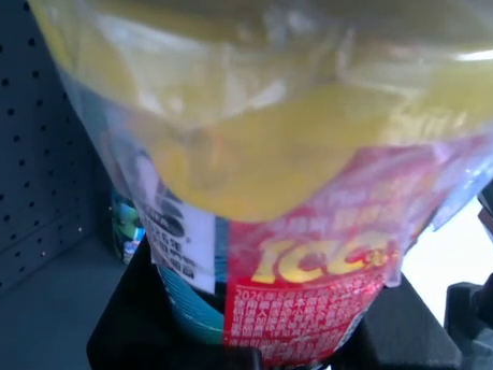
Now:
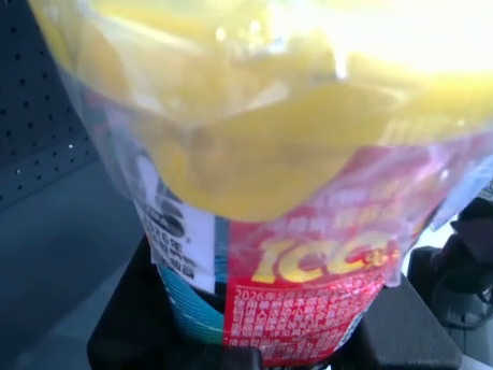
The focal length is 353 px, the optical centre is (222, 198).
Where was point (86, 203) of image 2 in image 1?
[126, 255]
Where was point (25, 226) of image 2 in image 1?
[67, 283]
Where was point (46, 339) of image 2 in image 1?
out of view
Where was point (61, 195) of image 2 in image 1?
[101, 247]
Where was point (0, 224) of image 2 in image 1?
[43, 282]
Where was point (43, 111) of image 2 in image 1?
[86, 167]
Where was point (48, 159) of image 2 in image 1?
[89, 212]
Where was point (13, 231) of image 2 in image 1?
[56, 289]
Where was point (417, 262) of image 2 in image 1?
[457, 301]
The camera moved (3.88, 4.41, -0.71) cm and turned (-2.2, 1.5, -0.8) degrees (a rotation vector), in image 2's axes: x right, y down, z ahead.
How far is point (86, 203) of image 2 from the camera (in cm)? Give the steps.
In image 1: (126, 255)
Lens distortion: small
With the camera's turn undone = (126, 255) rotated by (2.2, -1.5, 0.8) degrees = (116, 240)
Shift in y = 240 - 203 = 37 px
Pixels from centre = 240 - 198 = 42 px
Depth = (focal length · move down - pixels from centre · move ahead) / shift = (353 · 4.41 - 42 · (-0.71)) / 37 = (1556.73 - (-29.82)) / 37 = 1586.55 / 37 = 42.9 cm
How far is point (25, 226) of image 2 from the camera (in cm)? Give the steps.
In image 1: (67, 283)
Lens distortion: small
With the camera's turn undone = (67, 283) rotated by (2.2, -1.5, 0.8) degrees = (56, 267)
Shift in y = 267 - 226 = 41 px
Pixels from centre = 267 - 198 = 69 px
Depth = (focal length · move down - pixels from centre · move ahead) / shift = (353 · 4.41 - 69 · (-0.71)) / 41 = (1556.73 - (-48.99)) / 41 = 1605.72 / 41 = 39.2 cm
